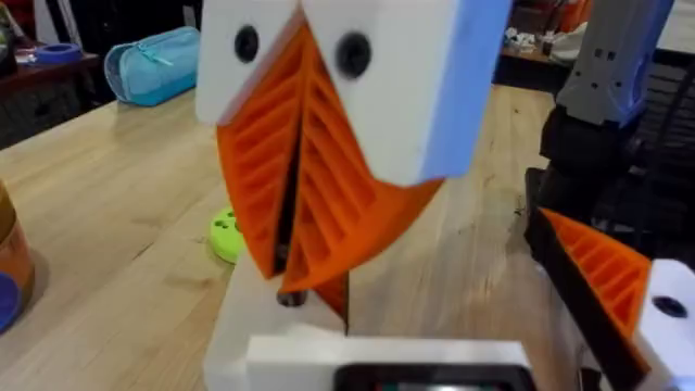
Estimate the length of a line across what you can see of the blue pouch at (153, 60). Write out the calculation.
Physical span ≈ 11.6 cm
Edges: (147, 37), (165, 101)
Span in the image = sqrt((165 - 147)^2 + (101 - 37)^2) = 66 px
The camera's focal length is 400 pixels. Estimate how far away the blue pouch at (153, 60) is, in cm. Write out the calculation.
Depth = focal length * physical span / span in the image = 400 * 11.6 / 66 = 70.3 cm
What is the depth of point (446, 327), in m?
0.347
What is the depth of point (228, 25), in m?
0.136
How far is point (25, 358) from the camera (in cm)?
30.5
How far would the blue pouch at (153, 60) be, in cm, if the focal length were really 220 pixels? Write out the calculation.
Depth = focal length * physical span / span in the image = 220 * 11.6 / 66 = 38.7 cm
